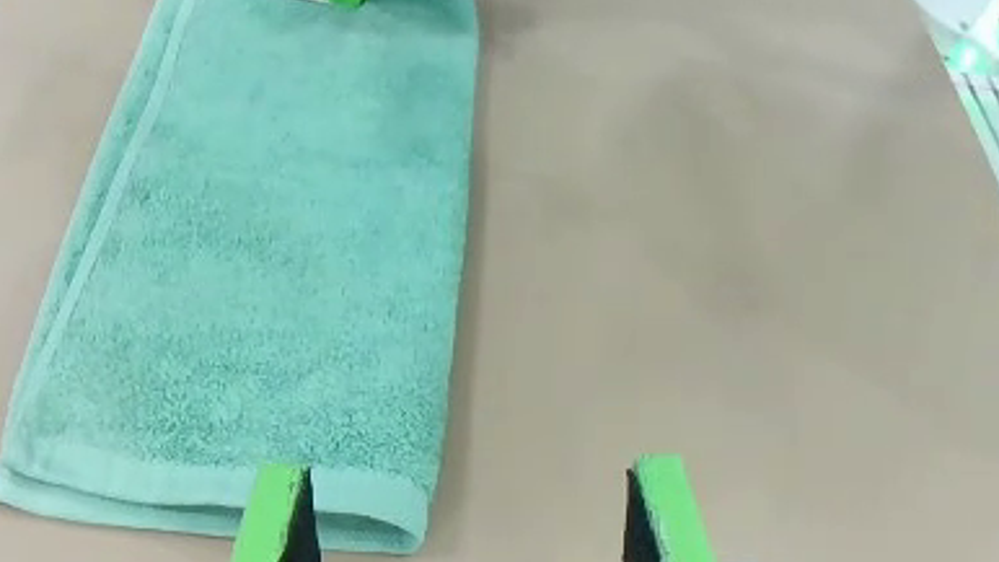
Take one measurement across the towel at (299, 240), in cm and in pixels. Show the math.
Actual size ≈ 17.9 cm
Endpoints: (73, 217), (462, 258)
Size in pixels = √((462 − 73)² + (258 − 217)²) = 391 px
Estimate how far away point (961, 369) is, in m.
0.409
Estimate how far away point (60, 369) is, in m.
0.359
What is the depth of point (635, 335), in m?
0.401
